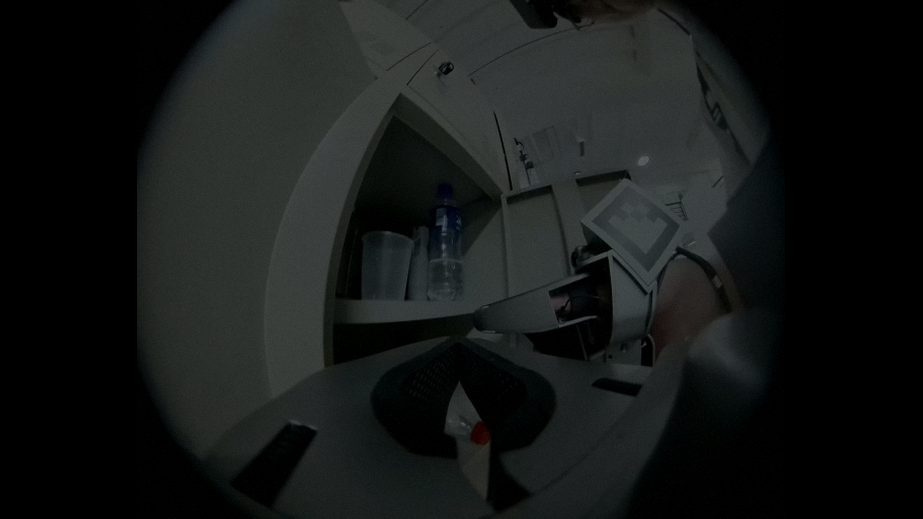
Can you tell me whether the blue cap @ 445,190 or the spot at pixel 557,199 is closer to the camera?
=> The spot at pixel 557,199.
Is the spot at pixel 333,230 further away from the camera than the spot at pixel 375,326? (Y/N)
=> N.
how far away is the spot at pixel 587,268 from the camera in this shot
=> About 3.4 inches.
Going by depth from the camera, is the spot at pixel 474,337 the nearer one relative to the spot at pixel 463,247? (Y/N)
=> Y.
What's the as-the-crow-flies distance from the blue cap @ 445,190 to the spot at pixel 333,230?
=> About 10.4 inches.
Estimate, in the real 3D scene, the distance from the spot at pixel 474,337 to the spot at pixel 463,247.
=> About 7.9 inches.
